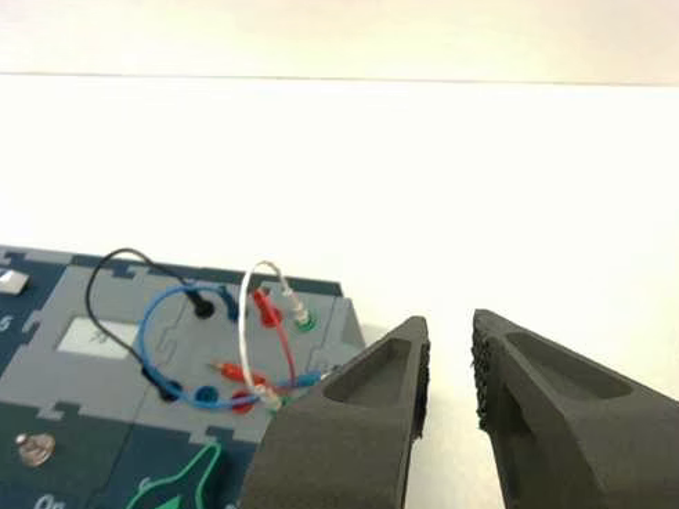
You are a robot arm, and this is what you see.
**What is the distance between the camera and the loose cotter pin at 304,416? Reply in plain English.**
This photo doesn't show any loose cotter pin.

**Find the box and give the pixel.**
57,376

